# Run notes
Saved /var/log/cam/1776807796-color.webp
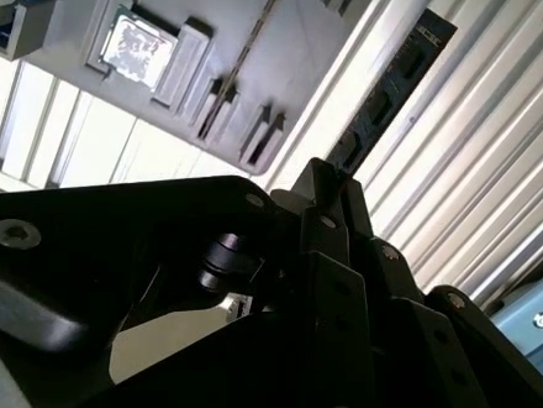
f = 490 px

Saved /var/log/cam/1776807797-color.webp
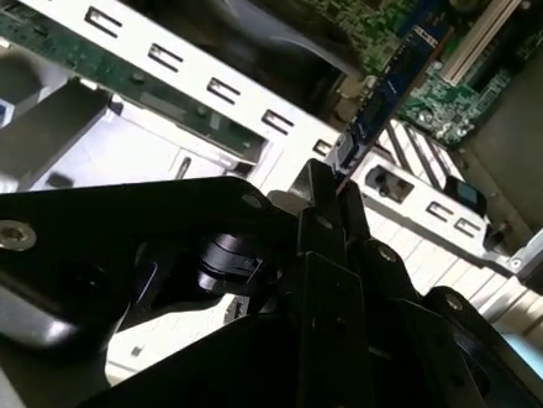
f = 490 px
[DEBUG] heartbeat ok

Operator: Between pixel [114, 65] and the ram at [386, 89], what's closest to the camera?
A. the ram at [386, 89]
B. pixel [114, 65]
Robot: A
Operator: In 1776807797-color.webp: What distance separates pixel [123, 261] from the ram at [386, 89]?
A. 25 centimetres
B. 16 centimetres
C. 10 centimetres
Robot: C
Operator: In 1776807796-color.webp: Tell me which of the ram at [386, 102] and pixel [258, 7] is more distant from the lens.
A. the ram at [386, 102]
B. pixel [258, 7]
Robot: B
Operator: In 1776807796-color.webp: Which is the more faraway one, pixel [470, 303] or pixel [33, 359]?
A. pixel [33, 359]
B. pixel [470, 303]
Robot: B
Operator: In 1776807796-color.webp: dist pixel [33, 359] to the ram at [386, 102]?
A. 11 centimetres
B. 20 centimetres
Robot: A
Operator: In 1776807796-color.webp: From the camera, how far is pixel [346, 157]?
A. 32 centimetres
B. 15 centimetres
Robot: B
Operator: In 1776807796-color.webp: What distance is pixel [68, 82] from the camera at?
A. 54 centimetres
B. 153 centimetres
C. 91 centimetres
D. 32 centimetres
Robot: D
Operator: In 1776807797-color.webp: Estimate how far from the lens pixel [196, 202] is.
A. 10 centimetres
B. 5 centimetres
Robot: A
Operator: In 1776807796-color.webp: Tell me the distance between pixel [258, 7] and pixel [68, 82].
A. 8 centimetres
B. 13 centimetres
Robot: B
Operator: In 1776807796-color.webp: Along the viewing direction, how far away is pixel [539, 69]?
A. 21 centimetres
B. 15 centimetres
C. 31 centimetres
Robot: C
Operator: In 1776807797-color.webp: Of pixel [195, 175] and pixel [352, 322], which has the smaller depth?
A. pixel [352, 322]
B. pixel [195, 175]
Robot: A
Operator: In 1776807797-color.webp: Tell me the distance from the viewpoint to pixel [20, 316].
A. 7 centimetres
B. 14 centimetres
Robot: A
